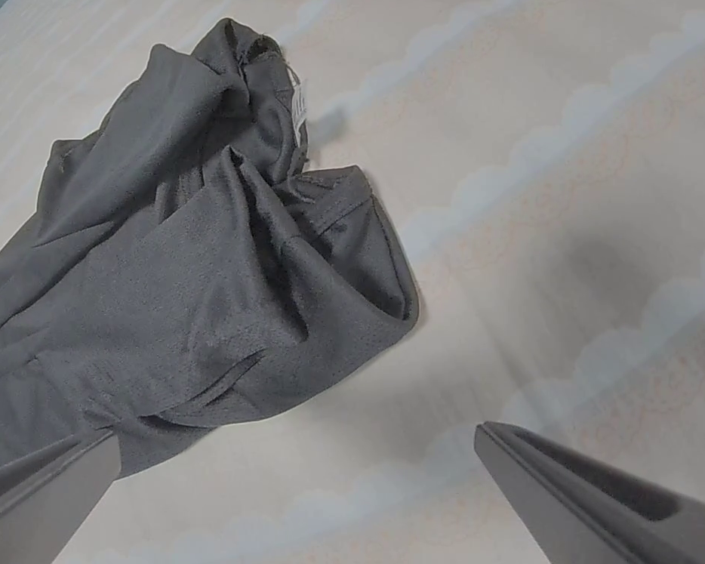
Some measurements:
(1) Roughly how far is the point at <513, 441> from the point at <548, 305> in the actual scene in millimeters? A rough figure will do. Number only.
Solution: 62
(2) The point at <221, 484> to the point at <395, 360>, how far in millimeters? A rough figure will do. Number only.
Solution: 88
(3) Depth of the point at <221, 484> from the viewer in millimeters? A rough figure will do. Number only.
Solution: 148
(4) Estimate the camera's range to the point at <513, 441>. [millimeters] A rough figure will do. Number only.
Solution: 84
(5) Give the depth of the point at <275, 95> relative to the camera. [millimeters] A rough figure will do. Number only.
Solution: 188
